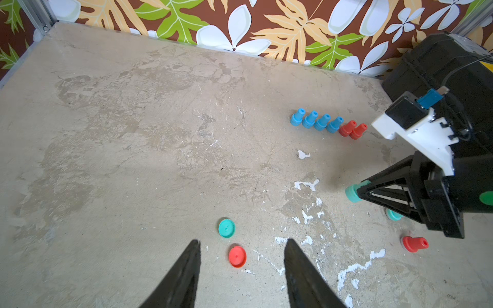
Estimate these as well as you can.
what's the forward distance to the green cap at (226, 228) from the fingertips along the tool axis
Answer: 5.1 inches
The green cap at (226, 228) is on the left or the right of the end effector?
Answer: Left
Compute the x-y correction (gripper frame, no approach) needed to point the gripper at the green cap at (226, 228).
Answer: 1.1 inches left; 5.3 inches down
